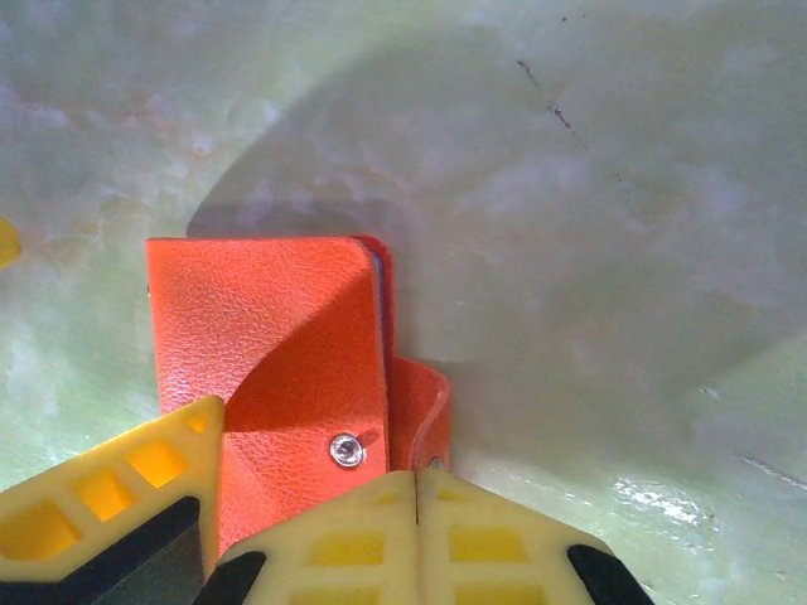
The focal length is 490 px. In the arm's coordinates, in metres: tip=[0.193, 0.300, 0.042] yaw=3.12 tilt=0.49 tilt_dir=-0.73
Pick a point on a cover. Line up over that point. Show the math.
Cover: pixel (265, 328)
Where the gripper would land: (455, 444)
Offset right in the picture ≈ -0.044 m
Offset up in the picture ≈ 0.028 m
Picture right, in the arm's axes = (cos(yaw), sin(yaw)) = (cos(3.12), sin(3.12)) = (-1.000, 0.022)
Picture up, in the arm's axes = (-sin(yaw), cos(yaw)) = (-0.022, -1.000)
Move = offset right · picture right + offset up · picture up = -0.044 · (-1.000, 0.022) + 0.028 · (-0.022, -1.000) = (0.043, -0.029) m
Goal = tip + move = (0.193, 0.300) + (0.043, -0.029) = (0.236, 0.271) m
Length of the move = √(0.043² + (-0.029)²) = 0.052 m
Lined up already (within 0.02 m)? 0.052 ≥ 0.02, so no
